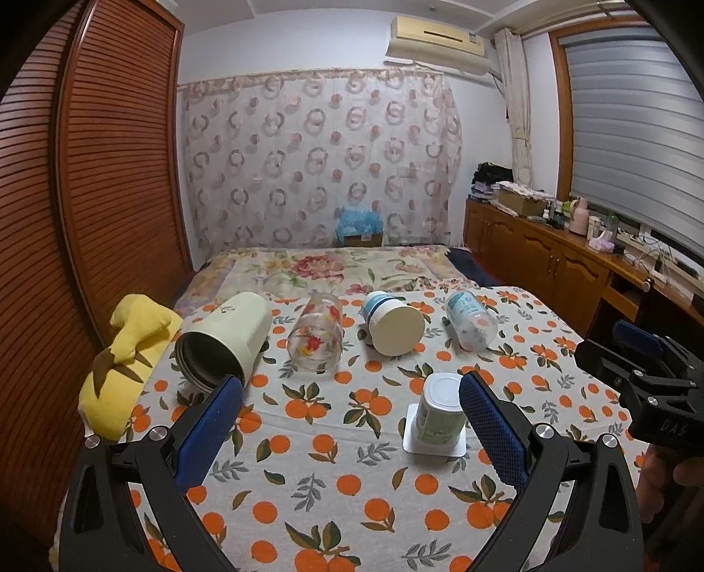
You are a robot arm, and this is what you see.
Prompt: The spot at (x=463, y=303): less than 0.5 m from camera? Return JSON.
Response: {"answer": true}

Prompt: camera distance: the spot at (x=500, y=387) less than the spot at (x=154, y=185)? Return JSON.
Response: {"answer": true}

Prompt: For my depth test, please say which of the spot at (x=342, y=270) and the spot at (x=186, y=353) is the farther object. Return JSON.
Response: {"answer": "spot at (x=342, y=270)"}

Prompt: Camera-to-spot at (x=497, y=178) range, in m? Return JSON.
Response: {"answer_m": 1.811}

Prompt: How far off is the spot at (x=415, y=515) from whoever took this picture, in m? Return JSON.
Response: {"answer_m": 0.164}

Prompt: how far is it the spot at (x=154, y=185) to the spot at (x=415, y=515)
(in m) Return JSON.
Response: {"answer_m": 1.308}

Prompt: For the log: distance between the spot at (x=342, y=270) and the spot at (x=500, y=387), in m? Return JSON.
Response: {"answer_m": 1.056}

